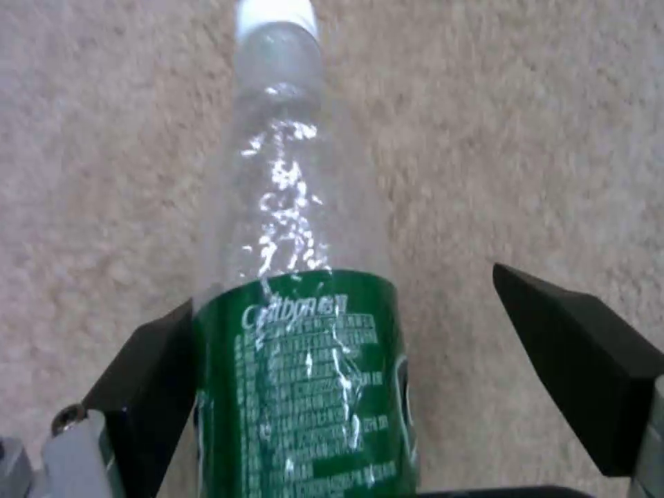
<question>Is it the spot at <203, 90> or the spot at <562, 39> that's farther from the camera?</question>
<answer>The spot at <562, 39>.</answer>
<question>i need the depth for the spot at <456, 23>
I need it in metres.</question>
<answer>0.173 meters.</answer>
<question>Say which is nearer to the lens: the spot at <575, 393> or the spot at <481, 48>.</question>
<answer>The spot at <575, 393>.</answer>
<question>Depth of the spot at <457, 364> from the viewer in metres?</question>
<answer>0.133 meters.</answer>
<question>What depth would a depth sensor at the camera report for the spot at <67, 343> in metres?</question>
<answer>0.123 meters.</answer>
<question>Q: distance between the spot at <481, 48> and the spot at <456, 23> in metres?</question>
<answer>0.016 meters.</answer>
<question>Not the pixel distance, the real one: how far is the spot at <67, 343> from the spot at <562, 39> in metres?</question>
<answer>0.247 meters.</answer>
